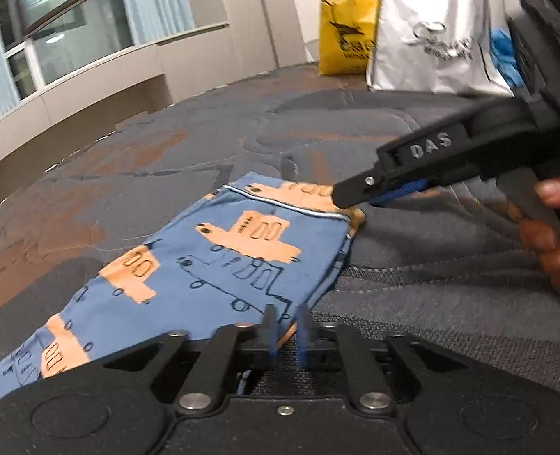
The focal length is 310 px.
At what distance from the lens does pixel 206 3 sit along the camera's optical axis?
5.163 feet

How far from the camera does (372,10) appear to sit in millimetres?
593

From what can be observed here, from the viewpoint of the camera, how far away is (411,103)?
50.0cm

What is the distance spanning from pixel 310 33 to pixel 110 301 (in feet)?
7.06

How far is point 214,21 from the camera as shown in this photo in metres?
1.61

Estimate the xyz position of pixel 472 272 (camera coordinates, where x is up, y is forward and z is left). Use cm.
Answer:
(-2.7, 16.5, -12.2)

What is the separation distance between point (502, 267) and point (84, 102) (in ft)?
5.57

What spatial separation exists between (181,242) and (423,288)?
18.2cm

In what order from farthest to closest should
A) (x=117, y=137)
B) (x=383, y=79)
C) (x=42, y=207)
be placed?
(x=117, y=137) > (x=383, y=79) > (x=42, y=207)

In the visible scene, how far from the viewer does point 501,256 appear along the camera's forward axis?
17.0cm

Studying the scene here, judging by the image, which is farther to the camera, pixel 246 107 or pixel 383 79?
pixel 246 107

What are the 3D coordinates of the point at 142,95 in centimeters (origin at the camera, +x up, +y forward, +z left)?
(90.4, 180.8, 94.2)

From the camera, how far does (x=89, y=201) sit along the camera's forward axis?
0.44 meters

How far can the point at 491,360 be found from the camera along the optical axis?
11.2cm

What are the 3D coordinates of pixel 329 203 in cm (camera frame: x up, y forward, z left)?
(1.9, 23.8, -3.8)

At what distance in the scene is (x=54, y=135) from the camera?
1486 millimetres

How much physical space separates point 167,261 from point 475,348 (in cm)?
21.2

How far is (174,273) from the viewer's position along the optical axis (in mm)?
212

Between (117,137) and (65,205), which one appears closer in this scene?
(65,205)

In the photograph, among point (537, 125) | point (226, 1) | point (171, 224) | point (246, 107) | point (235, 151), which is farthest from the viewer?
point (226, 1)

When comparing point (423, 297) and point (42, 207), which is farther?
point (42, 207)

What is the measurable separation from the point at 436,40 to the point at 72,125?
1979 millimetres

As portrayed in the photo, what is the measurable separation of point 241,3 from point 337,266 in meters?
1.95
